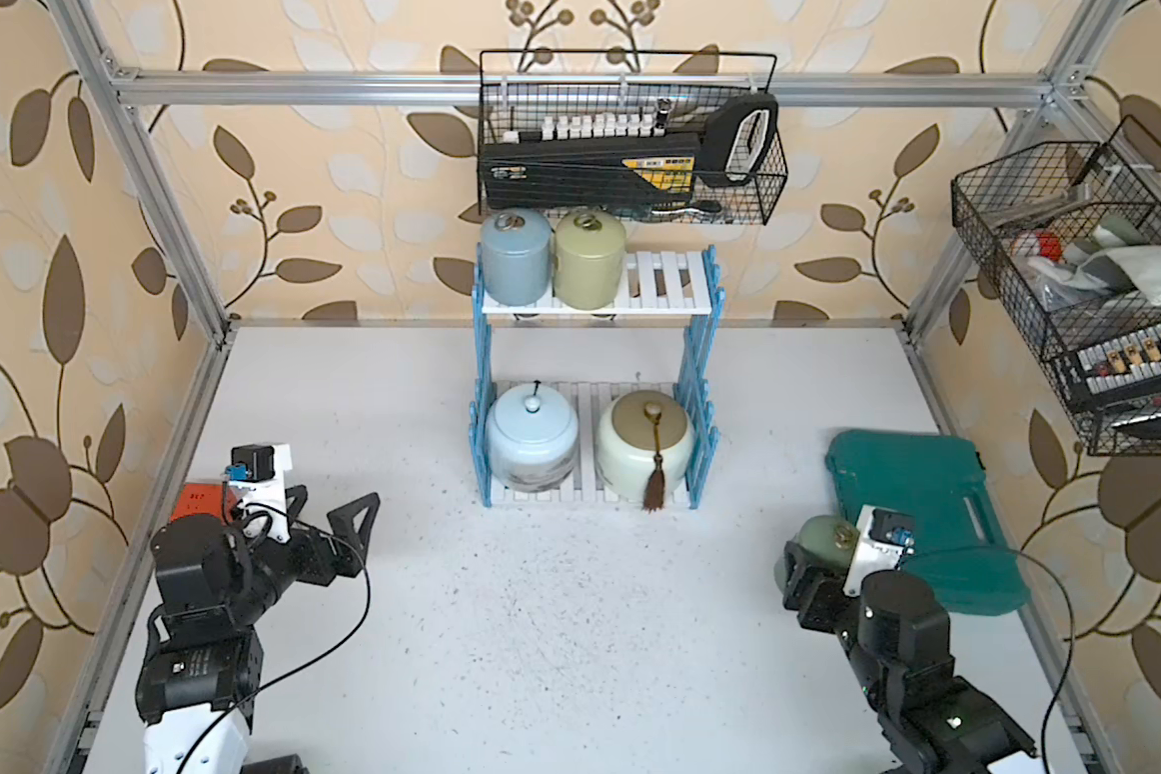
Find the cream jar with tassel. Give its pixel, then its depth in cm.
(643, 435), 93.7 cm
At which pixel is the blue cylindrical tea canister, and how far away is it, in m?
(517, 243), 0.812 m
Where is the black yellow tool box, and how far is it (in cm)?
(618, 172), 84.0 cm
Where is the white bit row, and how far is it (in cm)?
(605, 125), 84.4 cm
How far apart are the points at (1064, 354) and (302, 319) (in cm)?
107.5
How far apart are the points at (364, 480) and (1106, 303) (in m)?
0.883
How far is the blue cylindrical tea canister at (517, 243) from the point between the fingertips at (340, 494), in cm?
33.3
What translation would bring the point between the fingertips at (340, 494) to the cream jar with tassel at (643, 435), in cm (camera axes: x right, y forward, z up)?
34.9, 15.2, 5.5
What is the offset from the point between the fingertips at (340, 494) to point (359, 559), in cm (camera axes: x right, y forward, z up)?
3.7, -7.7, -5.2
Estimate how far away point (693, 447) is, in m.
0.957
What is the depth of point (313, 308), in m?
1.252
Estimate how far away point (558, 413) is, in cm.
94.9
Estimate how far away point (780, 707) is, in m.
0.847
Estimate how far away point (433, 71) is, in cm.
93.1
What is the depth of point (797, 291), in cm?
120.5
